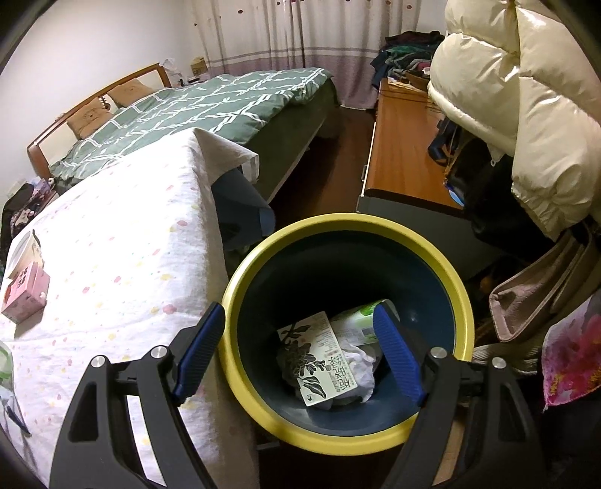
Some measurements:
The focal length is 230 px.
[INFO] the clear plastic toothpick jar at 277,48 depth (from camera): Can't see any clear plastic toothpick jar.
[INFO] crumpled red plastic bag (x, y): Not in frame.
[INFO] farther from camera (the wooden desk vs the spot at pixel 302,280): The wooden desk.
[INFO] yellow-rimmed bin visible: 1.
